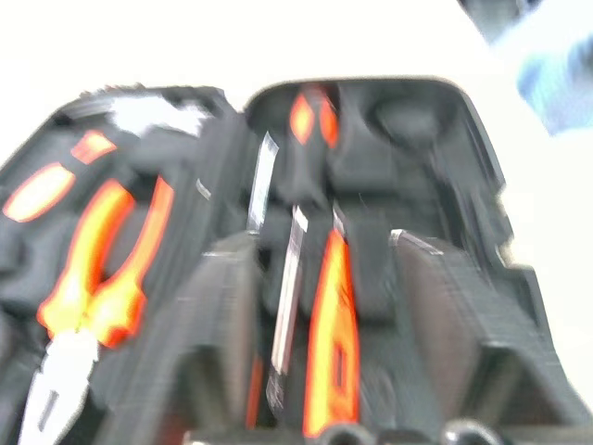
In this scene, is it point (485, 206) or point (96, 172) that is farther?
point (96, 172)

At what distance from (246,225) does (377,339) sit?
8.2 centimetres

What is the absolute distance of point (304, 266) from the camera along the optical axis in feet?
0.55

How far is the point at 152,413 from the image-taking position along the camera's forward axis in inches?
3.09

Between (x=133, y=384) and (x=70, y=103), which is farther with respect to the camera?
(x=70, y=103)

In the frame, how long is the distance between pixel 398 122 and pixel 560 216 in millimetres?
101

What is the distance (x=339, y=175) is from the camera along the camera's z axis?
197 millimetres

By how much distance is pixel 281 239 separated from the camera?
17.6cm

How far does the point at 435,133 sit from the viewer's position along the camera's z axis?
0.21 m

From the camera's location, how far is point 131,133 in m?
0.24

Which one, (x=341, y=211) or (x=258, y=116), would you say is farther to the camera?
(x=258, y=116)

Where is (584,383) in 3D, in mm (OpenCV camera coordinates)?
(116, 64, 144)

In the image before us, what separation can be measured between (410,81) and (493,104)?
0.205 ft

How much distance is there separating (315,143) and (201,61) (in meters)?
0.18

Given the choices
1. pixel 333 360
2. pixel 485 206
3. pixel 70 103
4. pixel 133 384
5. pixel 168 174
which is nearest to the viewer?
pixel 133 384

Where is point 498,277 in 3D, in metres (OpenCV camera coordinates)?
(0.085, 0.023, 0.152)

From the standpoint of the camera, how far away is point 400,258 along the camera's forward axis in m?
0.15

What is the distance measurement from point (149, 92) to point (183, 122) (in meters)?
0.05

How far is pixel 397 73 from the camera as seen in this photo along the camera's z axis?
278 millimetres

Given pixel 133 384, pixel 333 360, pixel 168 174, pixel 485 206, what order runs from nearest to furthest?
pixel 133 384, pixel 333 360, pixel 485 206, pixel 168 174

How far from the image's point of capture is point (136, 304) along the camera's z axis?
161 mm

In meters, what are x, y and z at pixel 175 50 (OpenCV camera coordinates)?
(-0.114, -0.164, 0.344)
